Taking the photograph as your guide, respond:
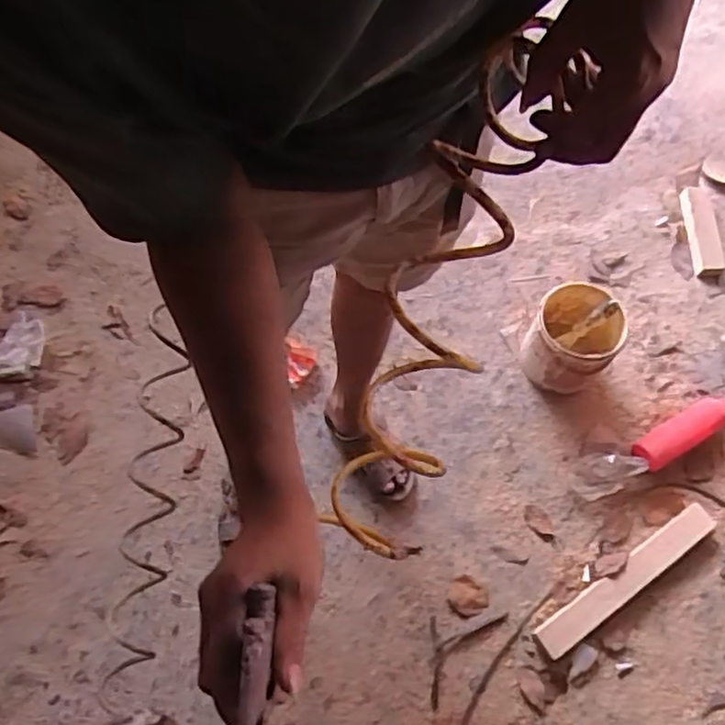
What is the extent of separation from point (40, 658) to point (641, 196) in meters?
1.756

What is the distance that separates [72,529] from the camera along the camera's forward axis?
1325mm

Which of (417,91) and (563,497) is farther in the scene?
(563,497)

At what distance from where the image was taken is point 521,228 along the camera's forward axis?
170.7cm

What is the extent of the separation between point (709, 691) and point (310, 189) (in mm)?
1259

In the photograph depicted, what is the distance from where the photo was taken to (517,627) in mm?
1300

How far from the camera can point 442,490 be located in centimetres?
139.6

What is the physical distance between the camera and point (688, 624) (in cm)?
133.0

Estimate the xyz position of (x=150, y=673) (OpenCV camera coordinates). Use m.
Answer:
(-0.394, 0.579, 1.233)

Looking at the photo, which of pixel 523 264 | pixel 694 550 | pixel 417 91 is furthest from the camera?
pixel 523 264

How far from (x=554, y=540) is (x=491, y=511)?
141mm

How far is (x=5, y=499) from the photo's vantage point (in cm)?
133.6

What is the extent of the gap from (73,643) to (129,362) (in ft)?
1.924

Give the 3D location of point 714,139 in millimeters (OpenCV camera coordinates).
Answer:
(1014, -641, 1903)

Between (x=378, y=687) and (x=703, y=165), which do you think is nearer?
(x=378, y=687)

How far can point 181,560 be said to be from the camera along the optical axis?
50.64 inches

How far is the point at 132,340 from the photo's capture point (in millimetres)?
1477

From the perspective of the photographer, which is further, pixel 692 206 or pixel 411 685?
pixel 692 206

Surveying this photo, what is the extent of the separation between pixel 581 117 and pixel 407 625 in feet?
3.627

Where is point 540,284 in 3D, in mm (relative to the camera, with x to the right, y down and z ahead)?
(443, -195, 1641)

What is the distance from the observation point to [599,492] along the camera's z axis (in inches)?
55.39

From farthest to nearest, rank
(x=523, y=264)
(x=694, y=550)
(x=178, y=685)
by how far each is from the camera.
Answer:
(x=523, y=264) > (x=694, y=550) > (x=178, y=685)

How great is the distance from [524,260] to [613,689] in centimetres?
97.8
